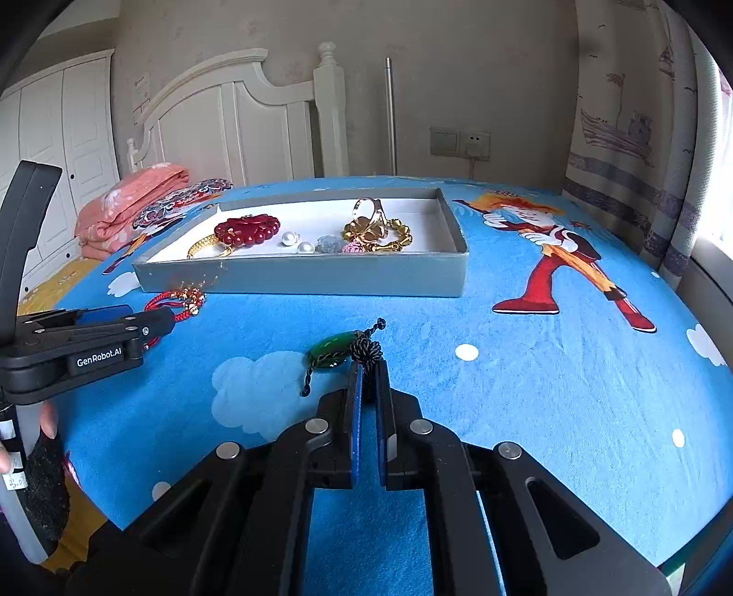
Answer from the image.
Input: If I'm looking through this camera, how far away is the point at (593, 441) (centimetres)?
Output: 8.7 cm
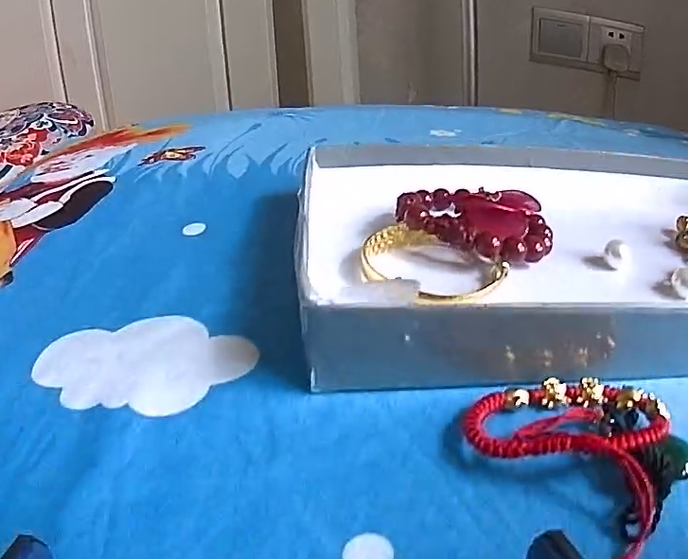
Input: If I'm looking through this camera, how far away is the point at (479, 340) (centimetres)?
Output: 17.8 cm
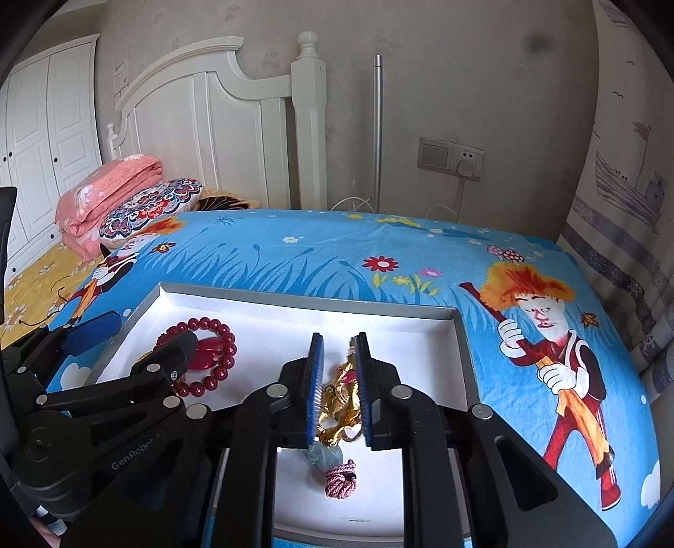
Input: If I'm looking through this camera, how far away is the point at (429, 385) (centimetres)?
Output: 17.4 cm
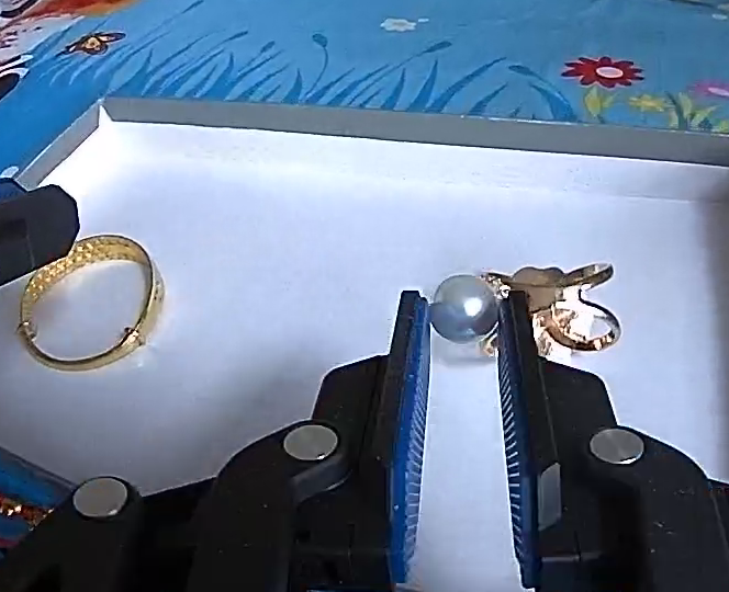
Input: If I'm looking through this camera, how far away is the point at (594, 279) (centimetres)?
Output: 21.6 cm
